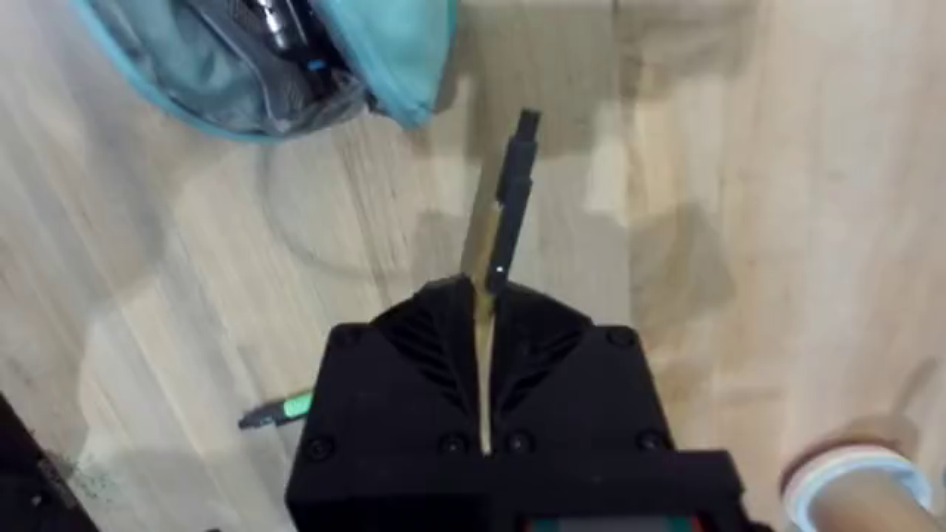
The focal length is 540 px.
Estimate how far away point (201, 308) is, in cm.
30.2
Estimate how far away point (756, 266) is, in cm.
29.0
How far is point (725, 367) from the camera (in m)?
0.321
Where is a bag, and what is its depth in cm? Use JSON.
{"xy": [257, 82], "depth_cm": 20.1}
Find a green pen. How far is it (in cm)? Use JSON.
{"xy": [284, 411], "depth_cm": 32.6}
